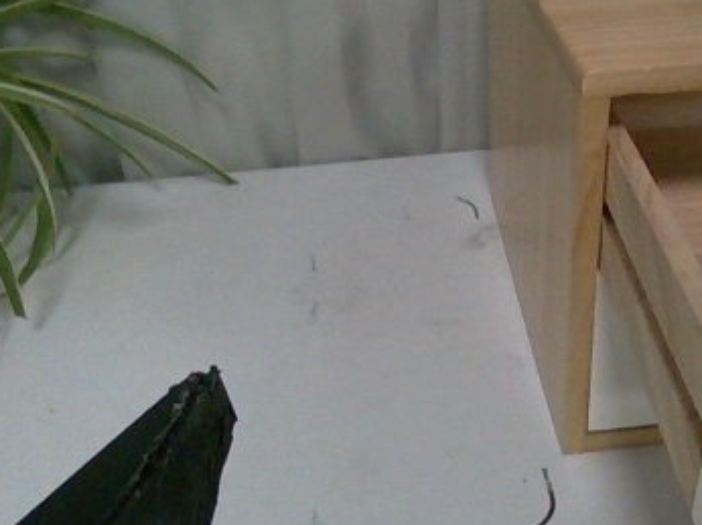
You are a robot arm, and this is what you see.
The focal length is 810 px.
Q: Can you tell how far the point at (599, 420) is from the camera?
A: approx. 0.386 meters
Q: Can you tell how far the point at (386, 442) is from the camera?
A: approx. 0.425 meters
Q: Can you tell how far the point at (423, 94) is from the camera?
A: approx. 0.620 meters
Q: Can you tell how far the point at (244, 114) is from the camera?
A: approx. 0.636 meters
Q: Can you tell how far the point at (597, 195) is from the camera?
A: approx. 0.310 meters
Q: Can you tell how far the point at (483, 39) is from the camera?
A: approx. 0.578 meters
